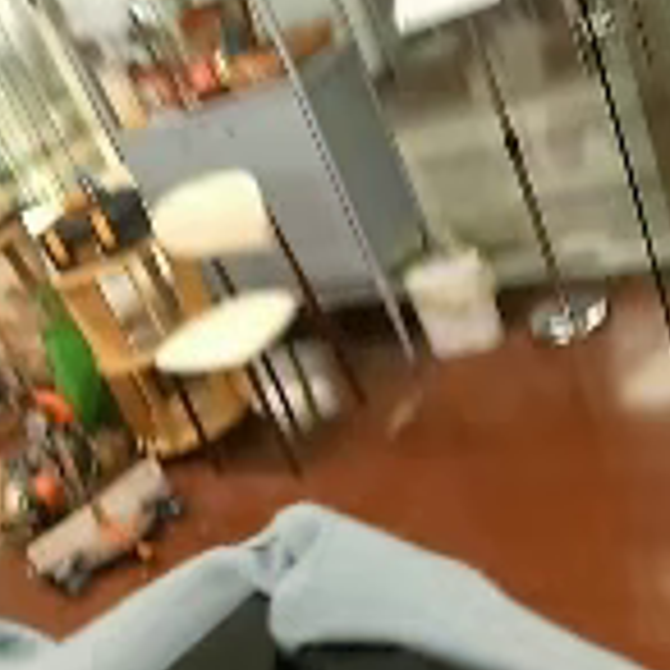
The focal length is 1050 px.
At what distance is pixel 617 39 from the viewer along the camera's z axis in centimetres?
316.6

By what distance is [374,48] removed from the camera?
146.83 inches

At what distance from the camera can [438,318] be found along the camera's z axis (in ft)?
12.338

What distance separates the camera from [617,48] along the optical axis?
3177mm

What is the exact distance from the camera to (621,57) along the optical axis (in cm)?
318.7

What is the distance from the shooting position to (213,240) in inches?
139.53

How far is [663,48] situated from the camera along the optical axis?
316.5 cm

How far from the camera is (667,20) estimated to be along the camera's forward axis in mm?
3130
